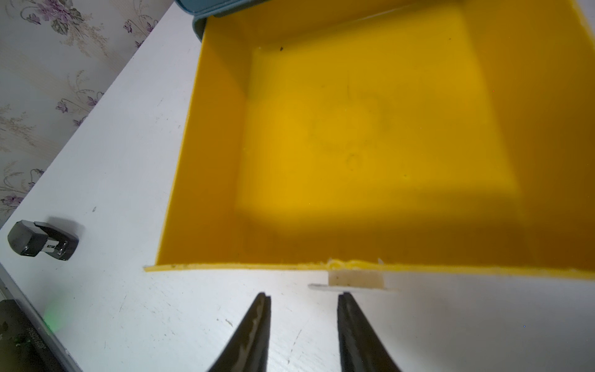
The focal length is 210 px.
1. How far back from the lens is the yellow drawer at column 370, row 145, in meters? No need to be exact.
0.14 m
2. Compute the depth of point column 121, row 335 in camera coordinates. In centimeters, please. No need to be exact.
23 cm
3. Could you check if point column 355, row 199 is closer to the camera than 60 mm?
No
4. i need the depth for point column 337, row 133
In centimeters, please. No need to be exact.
15 cm
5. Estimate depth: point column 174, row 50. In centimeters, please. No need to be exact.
42 cm
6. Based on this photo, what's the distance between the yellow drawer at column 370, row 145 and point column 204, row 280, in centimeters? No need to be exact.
21 cm
